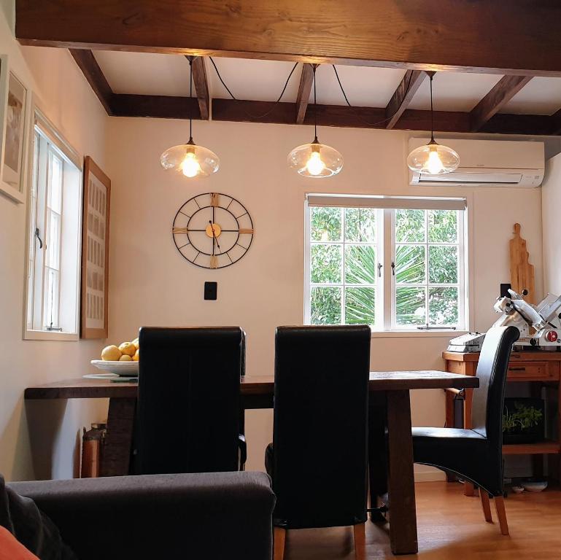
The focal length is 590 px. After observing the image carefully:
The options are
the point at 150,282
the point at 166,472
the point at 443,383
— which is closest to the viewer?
the point at 166,472

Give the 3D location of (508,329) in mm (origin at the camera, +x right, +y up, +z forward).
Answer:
(1081, -234, 2824)

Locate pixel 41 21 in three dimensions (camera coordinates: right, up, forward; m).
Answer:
(-0.98, 1.06, 2.44)

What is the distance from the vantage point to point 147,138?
13.5 feet

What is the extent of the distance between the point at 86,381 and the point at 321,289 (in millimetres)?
2012

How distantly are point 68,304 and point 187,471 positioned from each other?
56.5 inches

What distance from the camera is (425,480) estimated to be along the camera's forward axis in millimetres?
4113

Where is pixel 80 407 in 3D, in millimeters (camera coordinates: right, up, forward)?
(-1122, -719, 3338)

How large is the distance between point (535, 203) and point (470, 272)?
2.43 ft

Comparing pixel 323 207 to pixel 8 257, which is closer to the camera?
pixel 8 257

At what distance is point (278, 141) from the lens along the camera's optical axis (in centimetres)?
421

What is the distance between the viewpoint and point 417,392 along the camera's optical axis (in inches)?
165

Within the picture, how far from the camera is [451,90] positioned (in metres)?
3.90

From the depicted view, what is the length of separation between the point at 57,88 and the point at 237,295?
176 cm

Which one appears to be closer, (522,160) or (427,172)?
(427,172)

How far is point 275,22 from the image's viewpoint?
259cm

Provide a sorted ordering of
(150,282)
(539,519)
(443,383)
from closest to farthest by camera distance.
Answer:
1. (443,383)
2. (539,519)
3. (150,282)

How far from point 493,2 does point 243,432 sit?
2370 mm

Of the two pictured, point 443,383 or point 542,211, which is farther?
point 542,211

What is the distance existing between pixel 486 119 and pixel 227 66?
179 centimetres

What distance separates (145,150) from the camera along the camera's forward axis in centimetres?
412

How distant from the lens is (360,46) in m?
2.63

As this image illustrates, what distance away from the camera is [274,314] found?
4113mm
